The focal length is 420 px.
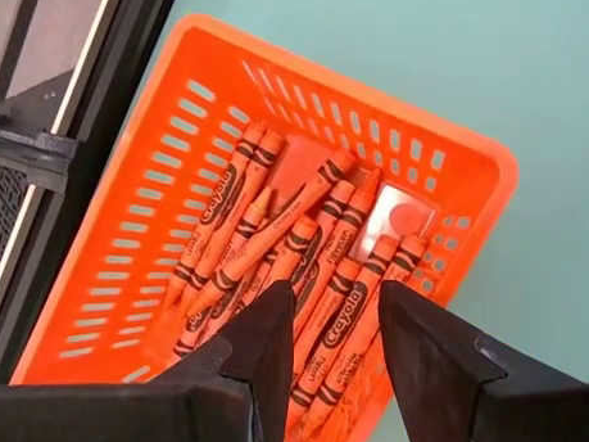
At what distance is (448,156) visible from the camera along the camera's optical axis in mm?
113

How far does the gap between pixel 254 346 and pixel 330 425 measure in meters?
0.092

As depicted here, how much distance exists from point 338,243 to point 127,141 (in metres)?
0.080

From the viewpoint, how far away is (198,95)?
146 millimetres

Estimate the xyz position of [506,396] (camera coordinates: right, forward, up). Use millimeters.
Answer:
(27, 52, -22)

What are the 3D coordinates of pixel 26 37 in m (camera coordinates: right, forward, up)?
(-0.823, 1.278, 0.561)

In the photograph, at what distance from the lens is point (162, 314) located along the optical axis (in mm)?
180

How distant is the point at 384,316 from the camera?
9.9 centimetres

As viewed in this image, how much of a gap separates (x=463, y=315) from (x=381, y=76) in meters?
0.098

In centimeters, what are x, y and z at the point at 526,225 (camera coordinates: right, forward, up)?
(8.3, 14.7, -0.2)

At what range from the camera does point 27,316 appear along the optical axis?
7.69 inches

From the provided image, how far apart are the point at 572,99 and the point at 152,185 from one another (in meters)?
0.153

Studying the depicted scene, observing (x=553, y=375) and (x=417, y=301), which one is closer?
(x=553, y=375)

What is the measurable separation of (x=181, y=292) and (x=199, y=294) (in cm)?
1.3

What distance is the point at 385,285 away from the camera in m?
0.101

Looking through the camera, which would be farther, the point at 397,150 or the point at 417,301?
the point at 397,150

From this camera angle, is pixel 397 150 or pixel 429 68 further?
pixel 429 68

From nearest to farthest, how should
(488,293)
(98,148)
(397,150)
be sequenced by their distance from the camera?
(397,150), (488,293), (98,148)

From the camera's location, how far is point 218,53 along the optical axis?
0.135 m

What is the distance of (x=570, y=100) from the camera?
0.480 feet

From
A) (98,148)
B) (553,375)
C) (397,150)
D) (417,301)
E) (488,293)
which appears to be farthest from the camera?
(98,148)

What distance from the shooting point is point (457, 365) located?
64mm

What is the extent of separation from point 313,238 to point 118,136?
0.108 metres
